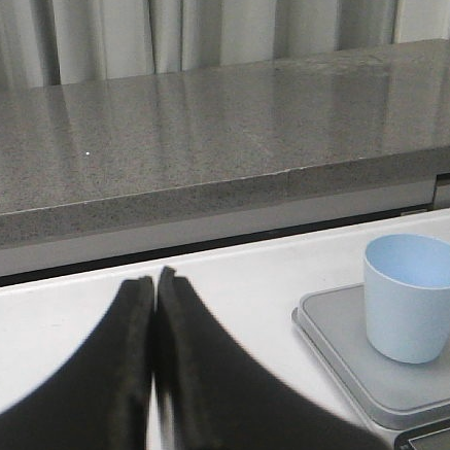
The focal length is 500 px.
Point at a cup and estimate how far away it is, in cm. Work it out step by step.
Pixel: (418, 275)
Endpoints: (418, 235), (418, 362)
Size in pixels = 362 − 235 = 127 px
Real size ≈ 10.1 cm
Distance from the camera = focal length × real size ÷ size in pixels = 500 × 10.1 ÷ 127 = 39.8 cm
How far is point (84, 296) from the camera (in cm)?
57.8
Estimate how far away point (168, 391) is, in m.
0.089
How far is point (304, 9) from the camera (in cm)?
122.1
